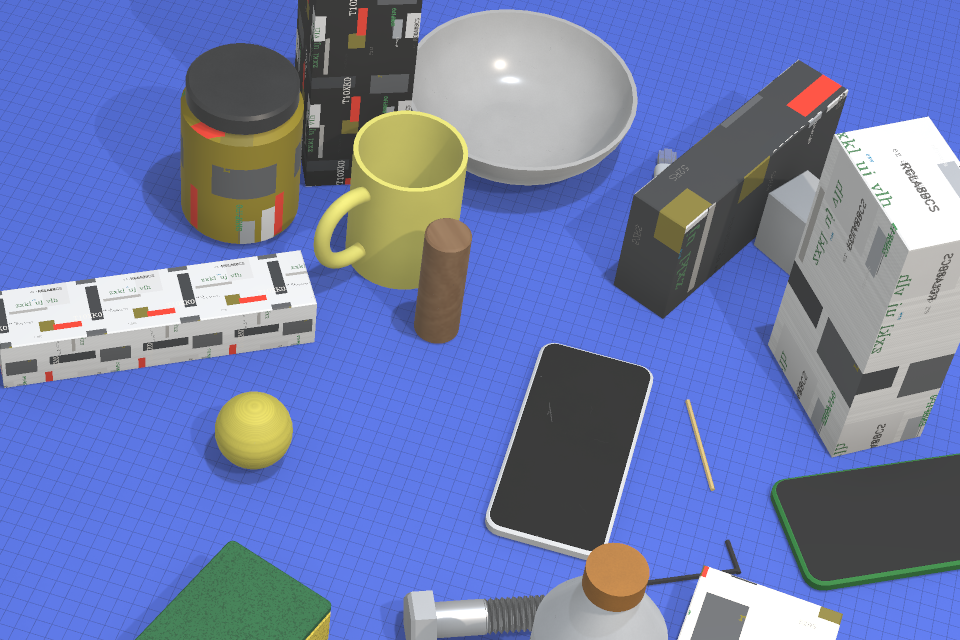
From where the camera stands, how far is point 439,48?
1426mm

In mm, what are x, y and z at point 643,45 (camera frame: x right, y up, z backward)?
(115, 193, -1500)

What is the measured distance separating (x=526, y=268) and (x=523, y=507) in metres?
0.193

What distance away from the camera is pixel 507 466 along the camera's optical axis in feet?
4.046

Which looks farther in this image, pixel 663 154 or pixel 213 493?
pixel 663 154

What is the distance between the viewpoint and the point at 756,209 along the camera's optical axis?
1.355 metres

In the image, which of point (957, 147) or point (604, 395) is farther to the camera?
point (957, 147)

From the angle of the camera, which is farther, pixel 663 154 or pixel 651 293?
pixel 663 154

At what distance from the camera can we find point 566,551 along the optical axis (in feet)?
3.945

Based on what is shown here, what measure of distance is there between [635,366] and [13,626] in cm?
40.0

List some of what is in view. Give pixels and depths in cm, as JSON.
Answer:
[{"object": "cylinder", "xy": [442, 280], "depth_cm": 125.5}, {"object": "bolt", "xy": [466, 616], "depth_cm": 114.4}]

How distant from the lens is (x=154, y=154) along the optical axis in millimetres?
1381

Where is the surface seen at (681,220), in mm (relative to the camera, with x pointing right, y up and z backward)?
(120, 59, -1273)

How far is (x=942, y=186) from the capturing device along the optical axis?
117.0cm

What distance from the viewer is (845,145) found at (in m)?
1.183

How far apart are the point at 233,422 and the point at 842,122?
513 millimetres

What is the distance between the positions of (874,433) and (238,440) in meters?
0.377

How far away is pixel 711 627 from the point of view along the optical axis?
114.9 centimetres
